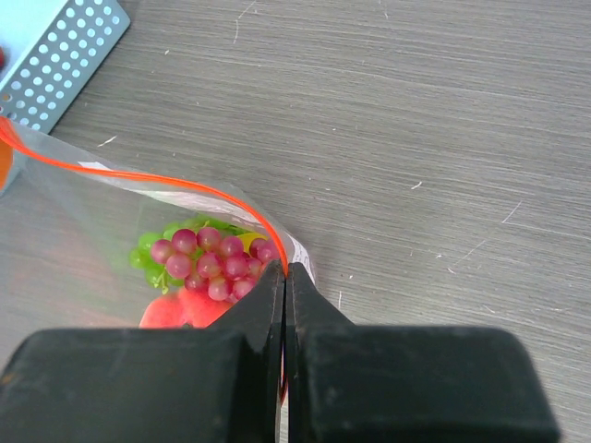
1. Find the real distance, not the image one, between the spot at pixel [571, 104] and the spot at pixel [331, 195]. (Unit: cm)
25.1 cm
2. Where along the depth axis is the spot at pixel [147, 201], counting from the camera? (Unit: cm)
39.7 cm
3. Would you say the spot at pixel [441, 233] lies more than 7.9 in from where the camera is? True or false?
true
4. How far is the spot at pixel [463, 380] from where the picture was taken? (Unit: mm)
31 mm
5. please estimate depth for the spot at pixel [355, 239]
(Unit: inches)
14.2 in
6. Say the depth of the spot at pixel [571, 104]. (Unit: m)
0.352 m
